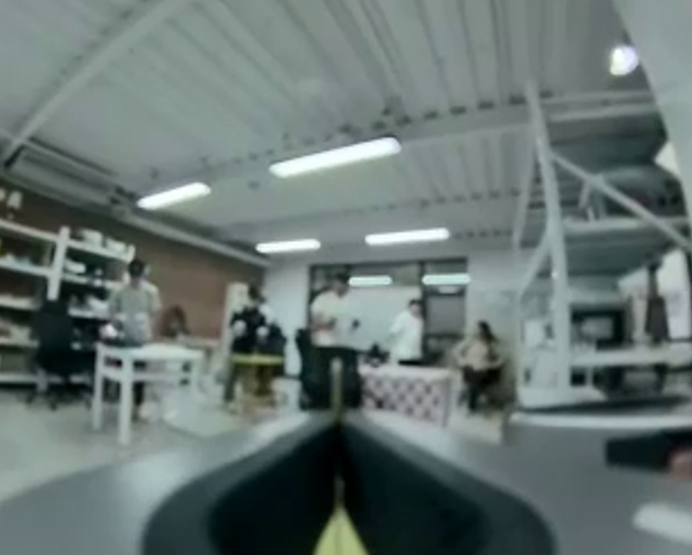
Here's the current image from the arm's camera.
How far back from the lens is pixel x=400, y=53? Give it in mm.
1931
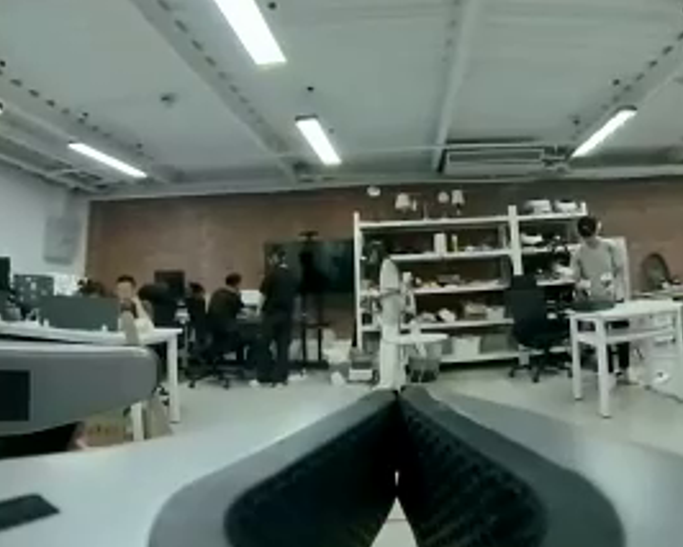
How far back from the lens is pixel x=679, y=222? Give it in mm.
3843
